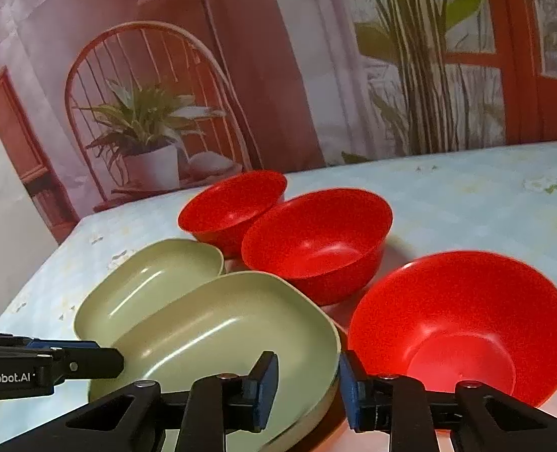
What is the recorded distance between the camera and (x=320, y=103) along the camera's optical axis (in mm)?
547

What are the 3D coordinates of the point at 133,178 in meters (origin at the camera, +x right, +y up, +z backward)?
(-0.304, 0.105, -0.748)

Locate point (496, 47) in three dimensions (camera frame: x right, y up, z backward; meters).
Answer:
(0.279, 0.248, -0.400)

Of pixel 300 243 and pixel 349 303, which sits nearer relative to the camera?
pixel 349 303

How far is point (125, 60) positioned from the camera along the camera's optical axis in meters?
0.593

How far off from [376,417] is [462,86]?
0.489 meters

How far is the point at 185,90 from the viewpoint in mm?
597

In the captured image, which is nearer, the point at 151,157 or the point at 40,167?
the point at 151,157

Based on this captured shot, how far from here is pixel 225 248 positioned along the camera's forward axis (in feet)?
1.157

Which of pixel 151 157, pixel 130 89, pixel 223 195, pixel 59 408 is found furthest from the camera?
pixel 151 157

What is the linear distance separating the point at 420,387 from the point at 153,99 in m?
0.658

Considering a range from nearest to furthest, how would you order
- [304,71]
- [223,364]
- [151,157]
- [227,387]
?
1. [227,387]
2. [223,364]
3. [304,71]
4. [151,157]

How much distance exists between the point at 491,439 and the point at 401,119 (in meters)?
0.518

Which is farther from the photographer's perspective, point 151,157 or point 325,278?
point 151,157

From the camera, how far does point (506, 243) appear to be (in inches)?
10.61

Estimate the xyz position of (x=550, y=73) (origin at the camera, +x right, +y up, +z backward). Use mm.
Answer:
(359, 223, -384)

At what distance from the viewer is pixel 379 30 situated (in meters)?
0.452

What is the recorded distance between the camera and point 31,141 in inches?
30.76

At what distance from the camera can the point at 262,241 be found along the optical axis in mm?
312

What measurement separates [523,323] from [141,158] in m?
0.699

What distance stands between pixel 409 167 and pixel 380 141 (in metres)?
0.126

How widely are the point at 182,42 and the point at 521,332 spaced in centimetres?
59.3

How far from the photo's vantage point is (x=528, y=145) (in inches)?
16.36
